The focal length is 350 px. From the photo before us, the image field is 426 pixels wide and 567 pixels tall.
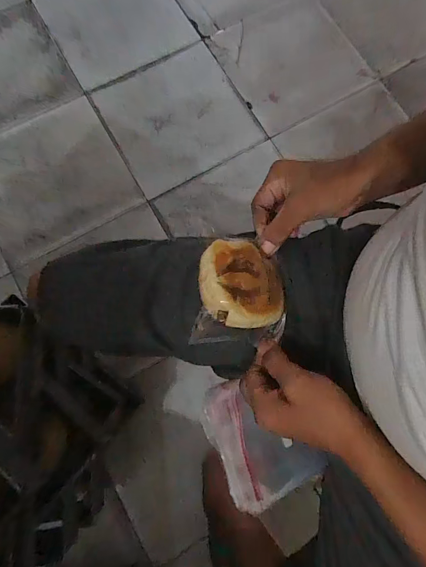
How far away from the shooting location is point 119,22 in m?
1.370

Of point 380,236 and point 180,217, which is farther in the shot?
point 180,217

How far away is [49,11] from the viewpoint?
1.277 metres

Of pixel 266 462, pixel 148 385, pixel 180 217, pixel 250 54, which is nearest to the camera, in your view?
pixel 266 462

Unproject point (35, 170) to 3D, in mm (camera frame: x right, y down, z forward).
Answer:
(-496, -320, 1023)

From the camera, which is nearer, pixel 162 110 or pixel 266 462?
pixel 266 462

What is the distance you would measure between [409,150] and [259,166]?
2.198 feet

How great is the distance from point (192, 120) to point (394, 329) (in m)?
0.945

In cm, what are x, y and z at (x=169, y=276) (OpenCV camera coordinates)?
(-5.1, -0.9, 42.2)

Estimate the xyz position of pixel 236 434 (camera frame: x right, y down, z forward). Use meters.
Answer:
(0.031, 0.194, 0.441)

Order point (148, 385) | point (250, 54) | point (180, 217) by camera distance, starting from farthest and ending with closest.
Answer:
point (250, 54) > point (180, 217) > point (148, 385)

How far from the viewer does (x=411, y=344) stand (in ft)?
0.819

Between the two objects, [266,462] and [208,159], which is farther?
[208,159]

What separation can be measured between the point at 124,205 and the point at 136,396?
0.507m

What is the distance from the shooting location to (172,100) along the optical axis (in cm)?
102.1

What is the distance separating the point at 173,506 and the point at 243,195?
2.614 feet

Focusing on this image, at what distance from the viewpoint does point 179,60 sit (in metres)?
1.050

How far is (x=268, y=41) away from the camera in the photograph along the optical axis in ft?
3.758

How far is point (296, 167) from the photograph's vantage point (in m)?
0.375

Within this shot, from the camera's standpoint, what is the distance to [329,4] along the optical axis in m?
1.130

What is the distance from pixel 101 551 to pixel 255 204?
2.674 feet

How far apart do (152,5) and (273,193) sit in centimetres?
135.9

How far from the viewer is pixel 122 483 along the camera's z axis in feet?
2.565
